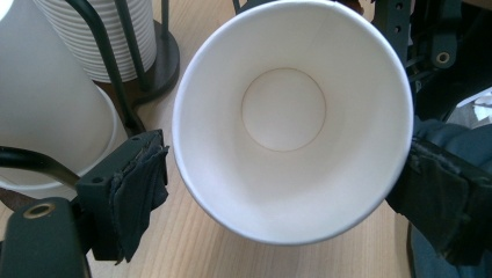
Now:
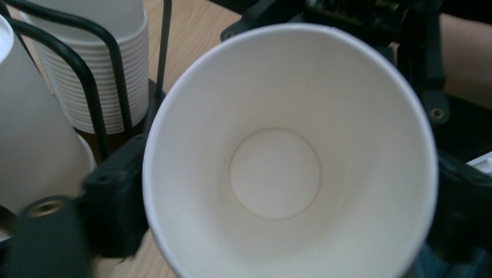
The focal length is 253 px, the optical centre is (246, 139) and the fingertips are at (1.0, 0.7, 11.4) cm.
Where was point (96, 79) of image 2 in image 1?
[105, 25]
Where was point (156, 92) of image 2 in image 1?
[162, 33]
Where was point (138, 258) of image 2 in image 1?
[169, 197]
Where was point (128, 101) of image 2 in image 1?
[138, 46]
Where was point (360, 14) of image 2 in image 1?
out of view
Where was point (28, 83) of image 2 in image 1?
[37, 39]
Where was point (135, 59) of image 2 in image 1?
[139, 3]
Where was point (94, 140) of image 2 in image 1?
[111, 88]
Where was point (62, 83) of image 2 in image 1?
[66, 31]
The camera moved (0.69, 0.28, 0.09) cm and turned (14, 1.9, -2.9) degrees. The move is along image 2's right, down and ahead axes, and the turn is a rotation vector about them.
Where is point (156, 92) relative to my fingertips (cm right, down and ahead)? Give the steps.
Match in image 1: (162, 33)
Lens distortion: small
Corrected for the turn = (162, 33) rotated by (-14, -1.9, 2.9) degrees = (162, 95)
Parallax in x = 162 - 156 = 6 px, too small to triangulate
Depth by eye ~ 26.5 cm
Right of the camera = (x - centre x) * depth / focal length = (156 - 246) * 26.5 / 253 = -9.4 cm
Down from the camera = (y - centre y) * depth / focal length = (92 - 139) * 26.5 / 253 = -4.9 cm
Offset = (right, down, depth) - fingertips = (-9.4, -4.9, 26.5) - (1.0, 0.7, 11.4) = (-10.4, -5.6, 15.1) cm
Would the fingertips close on that exact spot? no
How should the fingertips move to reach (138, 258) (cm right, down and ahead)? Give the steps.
Match in image 1: (169, 197)
Lens distortion: small
Corrected for the turn = (169, 197) rotated by (-14, -1.9, 2.9) degrees = (147, 264)
Parallax in x = 147 - 138 = 9 px, too small to triangulate
Depth by eye ~ 18.9 cm
Right of the camera ~ -8.1 cm
Down from the camera ~ 9.1 cm
Offset = (right, down, depth) - fingertips = (-8.1, 9.1, 18.9) - (1.0, 0.7, 11.4) = (-9.1, 8.4, 7.5) cm
Would the fingertips close on that exact spot? no
